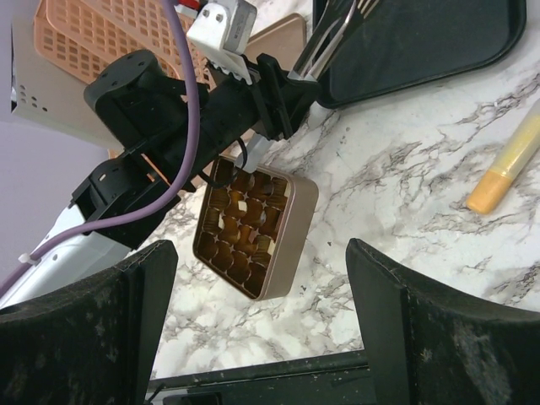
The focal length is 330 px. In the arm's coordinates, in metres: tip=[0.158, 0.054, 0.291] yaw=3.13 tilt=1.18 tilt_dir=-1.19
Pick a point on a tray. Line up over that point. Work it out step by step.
Tray: at (418, 41)
Going straight down, the gripper lands at: (450, 249)
Gap right in the image ≈ -0.008 m
Gap up in the image ≈ 0.244 m
Image right, in the arm's axes = (cos(yaw), sin(yaw)) = (cos(3.13), sin(3.13)) = (-1.000, 0.012)
Image up, in the arm's axes = (-sin(yaw), cos(yaw)) = (-0.012, -1.000)
Move = gap right × image right + gap up × image up = -0.008 × (-1.000, 0.012) + 0.244 × (-0.012, -1.000) = (0.005, -0.244) m
Target = tip + move = (0.158, 0.054) + (0.005, -0.244) = (0.163, -0.190) m
Length of the move = √(0.005² + (-0.244)²) = 0.244 m
Lined up to begin with (within 0.02 m)? 0.244 ≥ 0.02, so no
